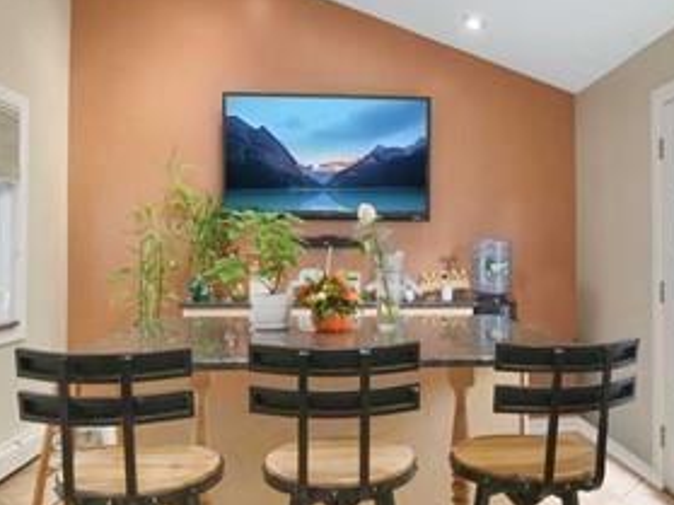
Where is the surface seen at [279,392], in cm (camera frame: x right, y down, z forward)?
(-13, 34, 163)

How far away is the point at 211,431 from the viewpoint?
2.43 meters

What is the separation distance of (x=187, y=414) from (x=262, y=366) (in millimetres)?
213

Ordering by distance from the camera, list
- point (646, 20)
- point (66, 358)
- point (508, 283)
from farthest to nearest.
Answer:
point (508, 283)
point (646, 20)
point (66, 358)

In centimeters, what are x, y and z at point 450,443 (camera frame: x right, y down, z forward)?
(42, 69, 243)

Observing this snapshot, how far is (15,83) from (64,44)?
0.75m

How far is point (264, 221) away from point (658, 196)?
6.88ft

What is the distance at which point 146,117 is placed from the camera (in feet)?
15.3

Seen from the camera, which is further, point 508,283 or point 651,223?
point 508,283

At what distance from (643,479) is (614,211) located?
60.4 inches

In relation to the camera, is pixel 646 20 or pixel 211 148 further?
pixel 211 148

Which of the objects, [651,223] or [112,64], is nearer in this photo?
[651,223]

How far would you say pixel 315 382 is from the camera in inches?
95.1

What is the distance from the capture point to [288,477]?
172cm

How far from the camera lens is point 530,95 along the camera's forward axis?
4.70m

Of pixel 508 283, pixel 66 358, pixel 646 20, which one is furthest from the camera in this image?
pixel 508 283

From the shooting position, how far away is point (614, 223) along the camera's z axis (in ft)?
13.1

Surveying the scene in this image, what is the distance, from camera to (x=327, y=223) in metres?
4.69

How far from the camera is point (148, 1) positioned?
4.66 meters

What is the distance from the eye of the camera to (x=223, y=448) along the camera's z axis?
7.97 ft

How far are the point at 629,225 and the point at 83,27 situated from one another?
3.70m

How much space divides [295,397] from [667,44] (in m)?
2.82

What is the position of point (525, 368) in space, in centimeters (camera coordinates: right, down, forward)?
(46, 28, 162)
